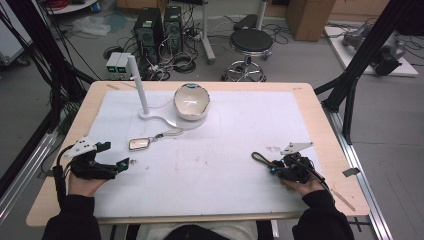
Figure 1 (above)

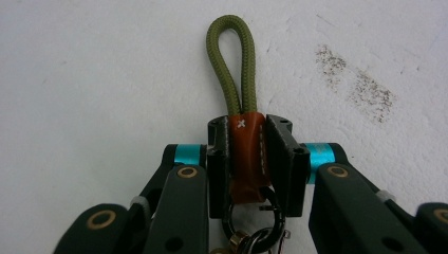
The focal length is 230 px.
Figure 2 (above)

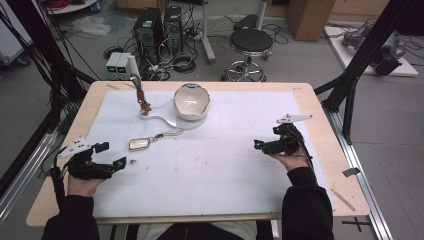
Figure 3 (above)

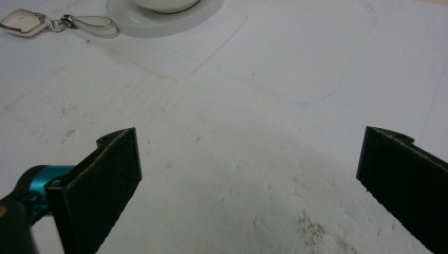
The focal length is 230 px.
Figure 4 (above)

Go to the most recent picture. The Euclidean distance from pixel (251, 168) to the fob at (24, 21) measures 38 centimeters.
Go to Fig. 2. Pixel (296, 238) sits 9 centimeters from the camera.
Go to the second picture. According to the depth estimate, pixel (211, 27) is 13 centimeters from the camera.
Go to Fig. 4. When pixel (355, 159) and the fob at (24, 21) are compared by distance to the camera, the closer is pixel (355, 159).
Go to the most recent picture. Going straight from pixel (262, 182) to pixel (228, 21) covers 21 centimeters.
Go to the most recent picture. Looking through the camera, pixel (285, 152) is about 18 centimeters away.
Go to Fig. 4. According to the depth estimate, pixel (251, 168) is 18 centimeters from the camera.
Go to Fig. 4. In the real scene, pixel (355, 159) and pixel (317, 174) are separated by 3 centimeters, point to point.
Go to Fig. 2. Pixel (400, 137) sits 12 centimeters from the camera.
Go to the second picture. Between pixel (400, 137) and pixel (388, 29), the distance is 7 centimeters.
